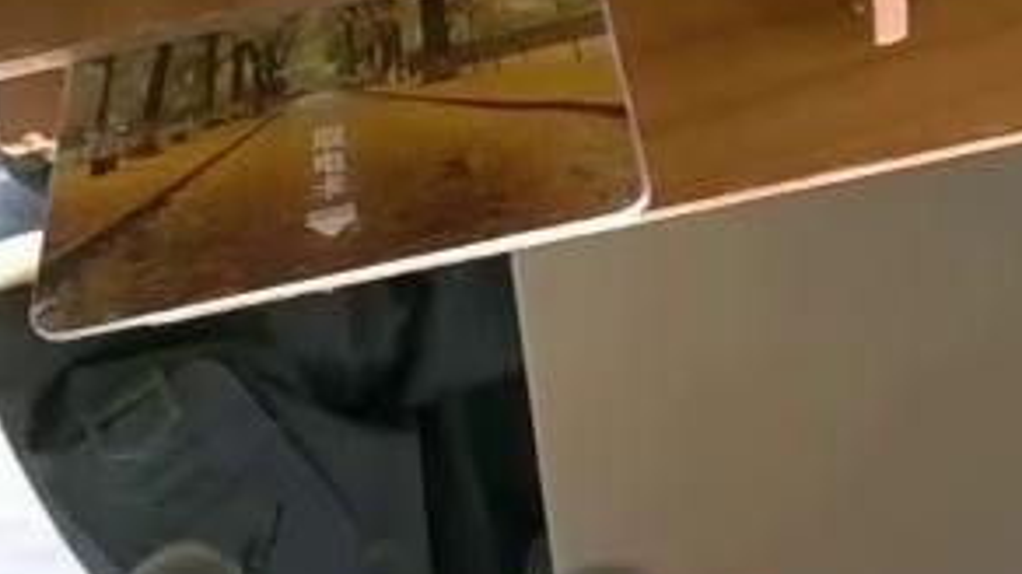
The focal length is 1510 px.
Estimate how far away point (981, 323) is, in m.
0.30
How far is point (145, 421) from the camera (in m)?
0.54
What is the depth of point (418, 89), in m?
0.14
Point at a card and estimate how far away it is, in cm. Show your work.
Location: (327, 145)
Edge pixels: (51, 201), (621, 84)
Size in the image = √((621 - 51)² + (201 - 84)²) = 582 px
Real size ≈ 5.4 cm
Depth = focal length · real size / size in the image = 1510 · 5.4 / 582 = 14.0 cm
